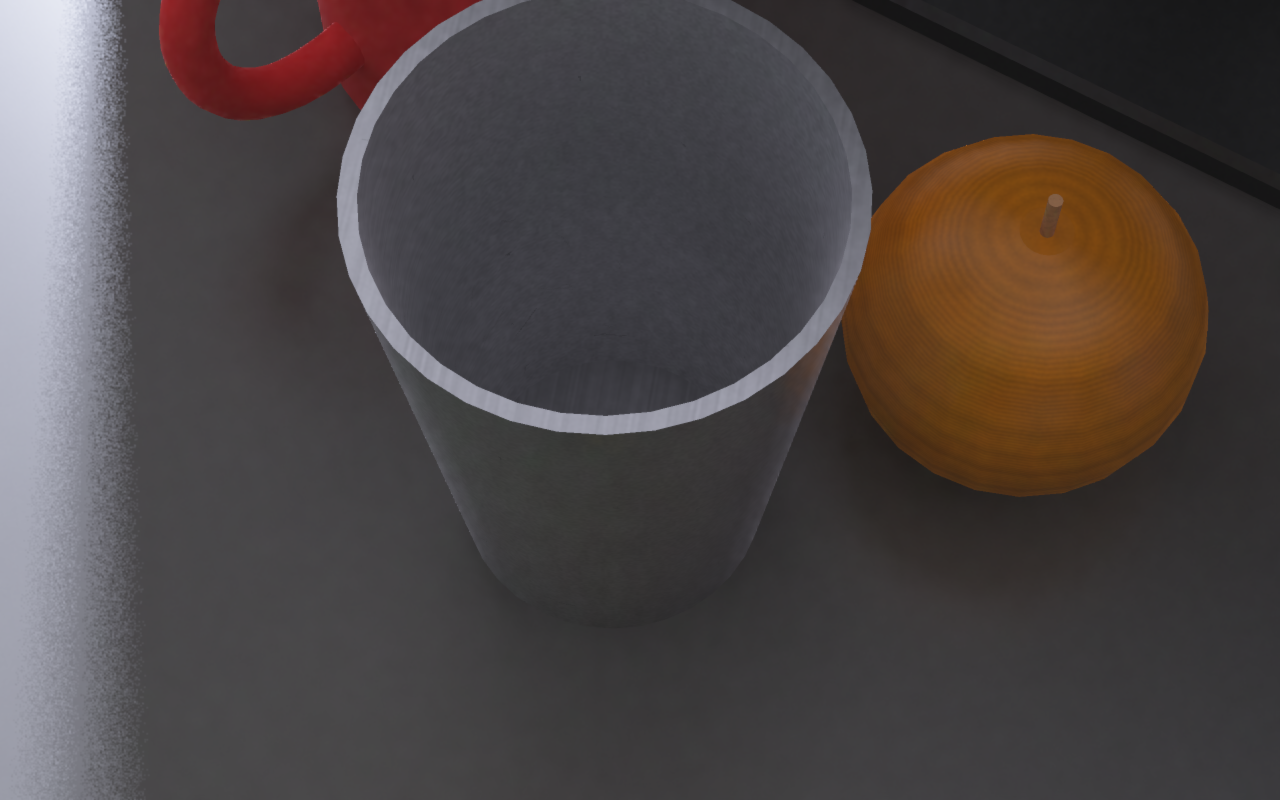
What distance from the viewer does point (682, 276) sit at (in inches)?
17.66

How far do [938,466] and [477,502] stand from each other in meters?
0.086

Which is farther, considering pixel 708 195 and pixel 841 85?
pixel 841 85

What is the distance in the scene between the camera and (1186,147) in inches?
19.44

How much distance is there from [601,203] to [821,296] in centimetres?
5.7

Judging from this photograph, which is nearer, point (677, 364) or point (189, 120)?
point (677, 364)

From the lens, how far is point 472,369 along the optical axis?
17.73 inches

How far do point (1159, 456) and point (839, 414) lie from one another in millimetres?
61

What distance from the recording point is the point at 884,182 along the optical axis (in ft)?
1.636

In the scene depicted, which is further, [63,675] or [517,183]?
[63,675]

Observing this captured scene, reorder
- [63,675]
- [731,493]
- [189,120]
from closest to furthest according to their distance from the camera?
1. [731,493]
2. [63,675]
3. [189,120]

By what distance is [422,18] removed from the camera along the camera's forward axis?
0.459 m

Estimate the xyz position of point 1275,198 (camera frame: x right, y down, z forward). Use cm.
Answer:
(12.4, -3.9, 49.1)

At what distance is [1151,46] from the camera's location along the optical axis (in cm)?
50.1

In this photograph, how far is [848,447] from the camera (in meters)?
0.473

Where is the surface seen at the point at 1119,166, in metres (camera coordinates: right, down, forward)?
(0.084, -0.041, 0.440)

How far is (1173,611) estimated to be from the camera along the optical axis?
18.02 inches

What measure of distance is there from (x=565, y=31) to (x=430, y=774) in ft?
0.445

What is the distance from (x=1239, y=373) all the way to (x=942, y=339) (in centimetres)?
8.4

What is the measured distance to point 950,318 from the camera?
1.391 ft

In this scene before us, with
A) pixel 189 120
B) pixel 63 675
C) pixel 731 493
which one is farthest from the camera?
pixel 189 120

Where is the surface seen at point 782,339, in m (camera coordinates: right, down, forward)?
(0.024, -0.010, 0.428)

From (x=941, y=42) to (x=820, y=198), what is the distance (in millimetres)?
129
